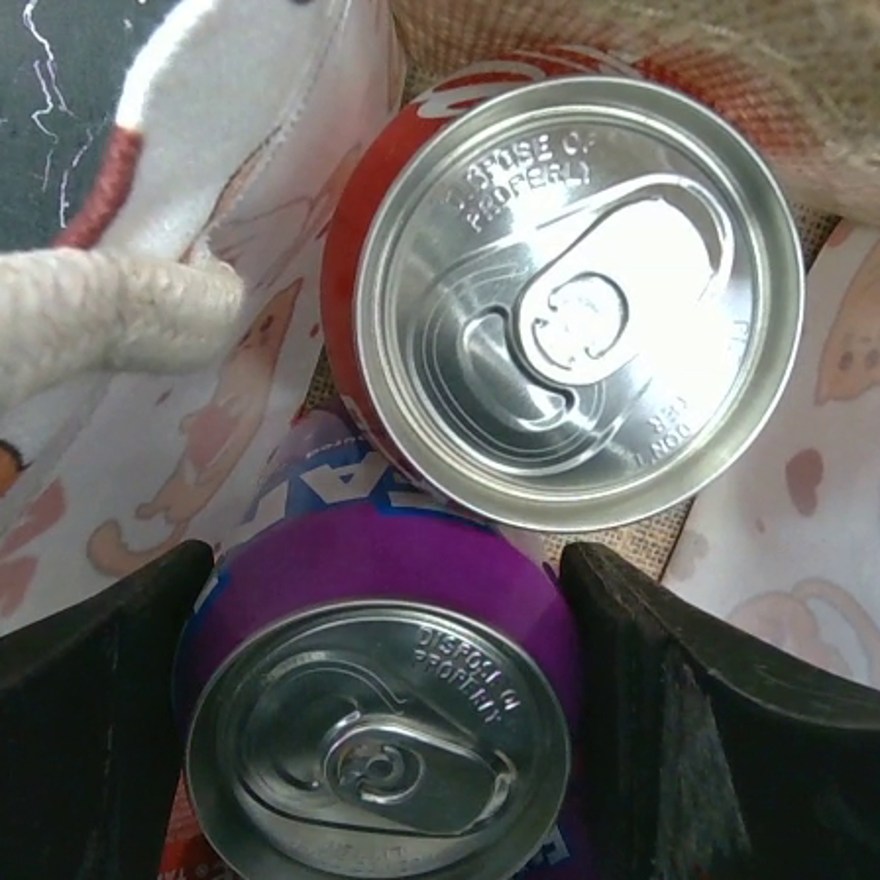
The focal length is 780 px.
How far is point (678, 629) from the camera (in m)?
0.097
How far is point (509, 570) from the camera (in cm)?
11.2
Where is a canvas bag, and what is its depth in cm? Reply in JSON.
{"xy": [818, 71], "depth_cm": 6.4}
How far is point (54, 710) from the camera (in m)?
0.077
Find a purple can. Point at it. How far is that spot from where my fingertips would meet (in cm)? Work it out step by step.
Where the fingertips would meet: pixel (391, 558), depth ≈ 14.9 cm
Purple can: pixel (378, 678), depth ≈ 9.9 cm
Ahead = object depth - fingertip depth = 9.9 - 14.9 = -5.0 cm
Right of the fingertips ≈ 0.1 cm
Down from the fingertips ≈ 1.0 cm
Straight-line distance = √(ahead² + right² + down²) = √((-5.0)² + 0.1² + 1.0²) = 5.1 cm
